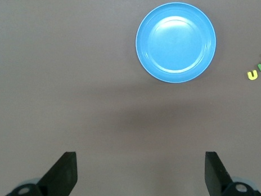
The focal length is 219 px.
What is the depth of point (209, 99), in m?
0.588
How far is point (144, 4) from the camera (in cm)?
54.3
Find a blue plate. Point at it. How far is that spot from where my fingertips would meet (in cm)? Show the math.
Where the fingertips would meet: pixel (141, 156), depth ~ 16.4 cm
Blue plate: pixel (176, 42), depth ~ 55.4 cm
Forward = object depth - fingertip depth = 55.4 - 16.4 = 39.0 cm
Right of the fingertips ~ 6.4 cm
Down from the fingertips ~ -14.2 cm
Distance = sqrt(forward**2 + right**2 + down**2) = sqrt(39.0**2 + 6.4**2 + (-14.2)**2) = 42.0 cm
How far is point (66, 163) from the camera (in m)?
0.133
